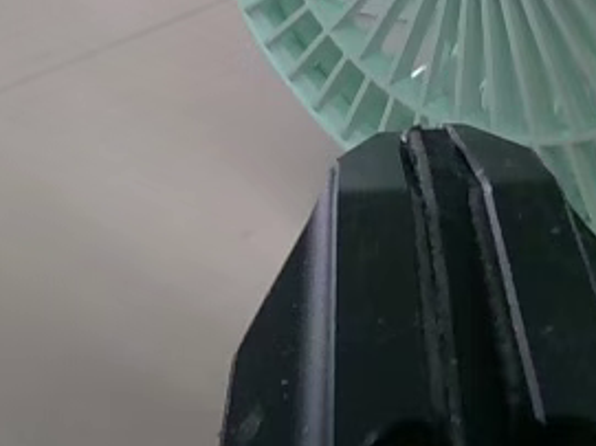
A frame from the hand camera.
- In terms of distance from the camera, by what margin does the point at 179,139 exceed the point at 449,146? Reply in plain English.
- 0.258 metres farther.
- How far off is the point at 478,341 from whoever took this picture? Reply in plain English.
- 0.063 metres, roughly.
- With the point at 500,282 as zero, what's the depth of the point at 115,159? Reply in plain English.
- Around 0.260 metres deeper.
